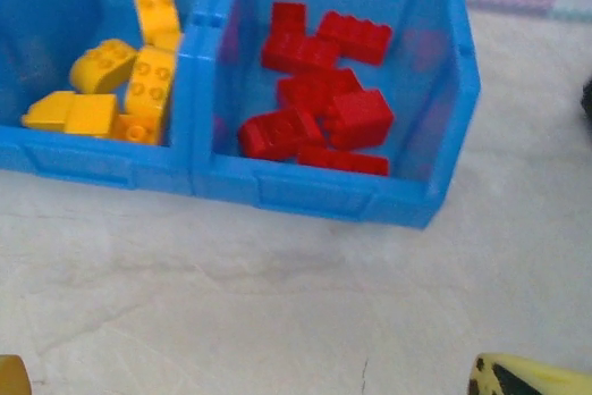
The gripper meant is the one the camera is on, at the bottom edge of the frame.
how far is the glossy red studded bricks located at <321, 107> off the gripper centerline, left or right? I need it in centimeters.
5.9 centimeters to the right
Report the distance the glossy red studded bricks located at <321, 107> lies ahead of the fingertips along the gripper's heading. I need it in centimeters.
27.7 centimeters
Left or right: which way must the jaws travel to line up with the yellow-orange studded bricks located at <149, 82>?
left
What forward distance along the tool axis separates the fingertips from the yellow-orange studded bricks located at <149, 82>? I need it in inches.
10.8 inches
